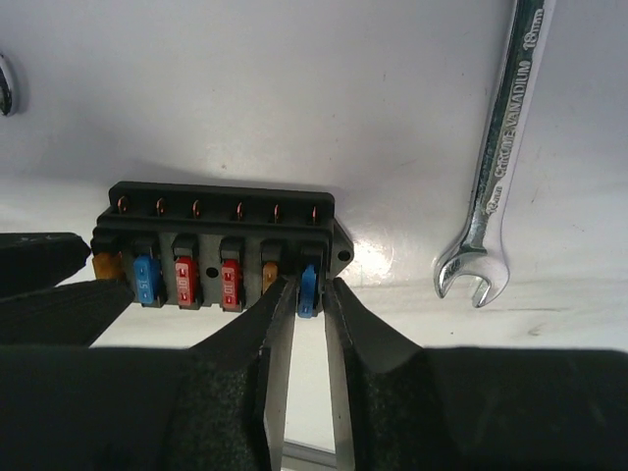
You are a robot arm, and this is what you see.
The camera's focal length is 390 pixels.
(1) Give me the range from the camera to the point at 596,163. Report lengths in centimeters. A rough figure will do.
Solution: 16 cm
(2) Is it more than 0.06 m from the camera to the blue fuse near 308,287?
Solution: yes
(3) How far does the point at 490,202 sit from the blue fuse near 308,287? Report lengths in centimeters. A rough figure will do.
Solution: 9 cm
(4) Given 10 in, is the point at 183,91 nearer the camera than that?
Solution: yes
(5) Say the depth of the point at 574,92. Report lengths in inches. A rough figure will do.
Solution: 6 in
